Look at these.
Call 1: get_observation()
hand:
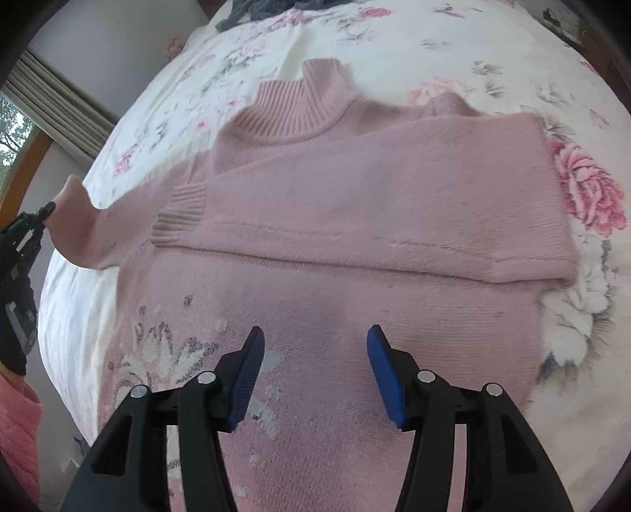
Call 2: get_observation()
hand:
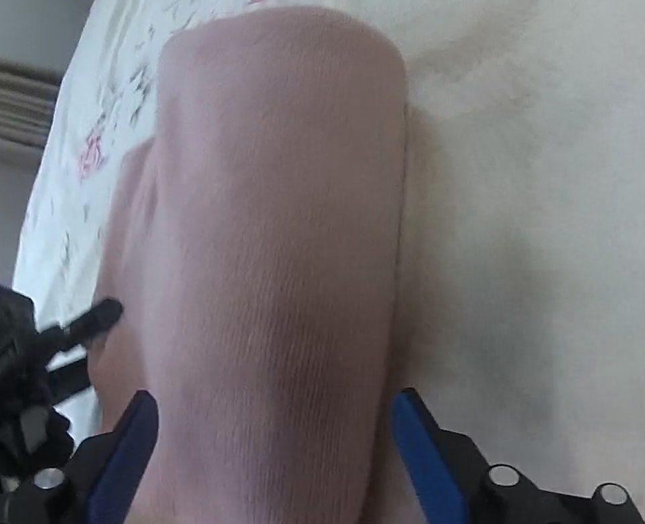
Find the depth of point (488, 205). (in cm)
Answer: 14.0 cm or so.
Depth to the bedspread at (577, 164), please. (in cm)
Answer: It's roughly 11.7 cm from the lens.
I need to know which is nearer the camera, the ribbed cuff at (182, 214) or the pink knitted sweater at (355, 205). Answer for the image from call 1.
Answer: The closer one is the pink knitted sweater.
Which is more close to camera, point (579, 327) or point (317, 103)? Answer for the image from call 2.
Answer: That would be point (579, 327).
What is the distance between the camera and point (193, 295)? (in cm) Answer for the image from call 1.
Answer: Roughly 21.0 cm.
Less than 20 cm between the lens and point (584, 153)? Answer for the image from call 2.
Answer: yep
